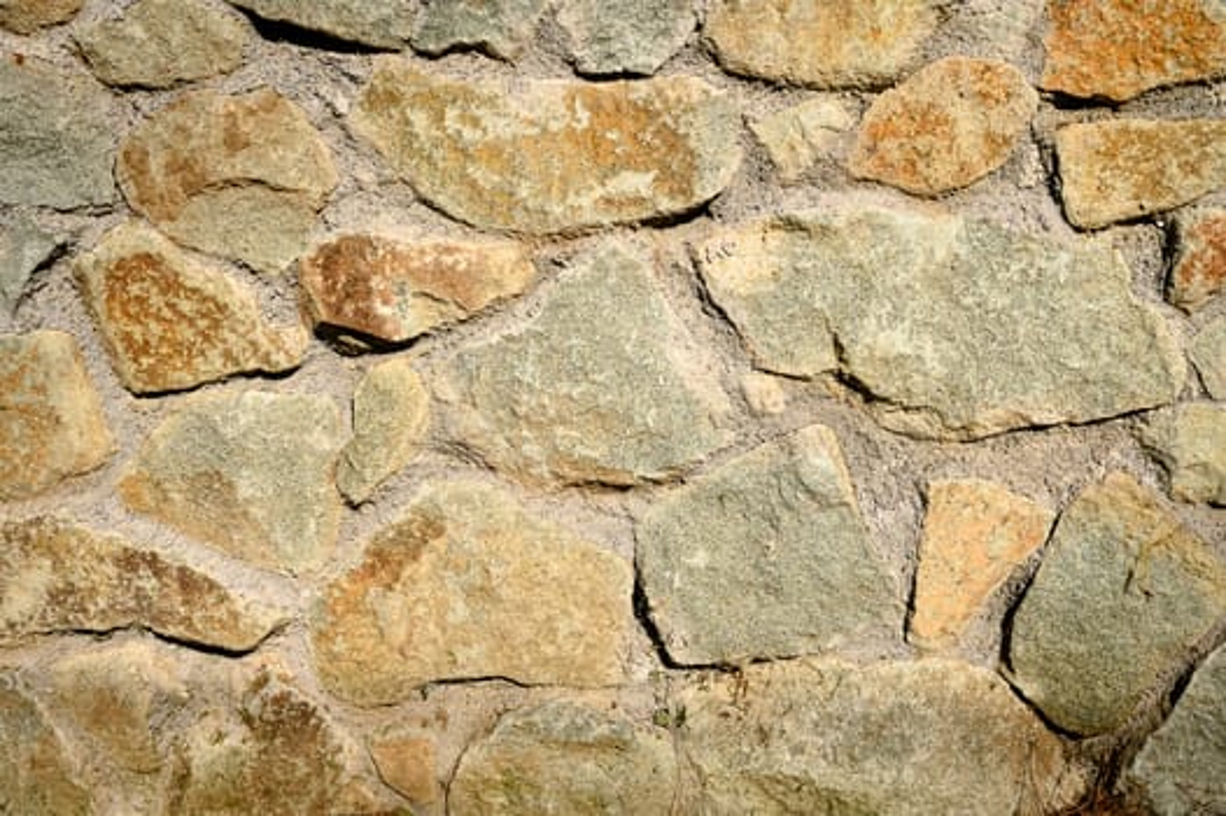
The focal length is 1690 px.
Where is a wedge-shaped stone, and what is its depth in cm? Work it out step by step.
Position in the image: (947, 320)
Opposite edges: (700, 264), (1185, 367)
Span in the image = √((1185 − 700)² + (367 − 264)²) = 496 px
True span ≈ 44.4 cm
Distance from the camera = focal length × true span ÷ span in the image = 1690 × 44.4 ÷ 496 = 151.3 cm
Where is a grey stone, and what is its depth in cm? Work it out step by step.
Position in the image: (765, 558)
Opposite edges: (644, 581), (870, 539)
Span in the image = √((870 − 644)² + (581 − 539)²) = 230 px
True span ≈ 21.2 cm
Distance from the camera = focal length × true span ÷ span in the image = 1690 × 21.2 ÷ 230 = 155.8 cm
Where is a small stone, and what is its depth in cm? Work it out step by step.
Position in the image: (551, 148)
Opposite edges: (355, 129), (737, 157)
Span in the image = √((737 − 355)² + (157 − 129)²) = 383 px
True span ≈ 34.3 cm
Distance from the camera = focal length × true span ÷ span in the image = 1690 × 34.3 ÷ 383 = 151.3 cm
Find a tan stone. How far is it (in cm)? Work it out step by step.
Position in the image: (471, 602)
Opposite edges: (313, 618), (630, 588)
Span in the image = √((630 − 313)² + (618 − 588)²) = 318 px
True span ≈ 29.8 cm
Distance from the camera = focal length × true span ÷ span in the image = 1690 × 29.8 ÷ 318 = 158.4 cm
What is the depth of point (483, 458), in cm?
156.4
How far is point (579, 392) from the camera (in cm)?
154.3
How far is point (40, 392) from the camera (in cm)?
157.7
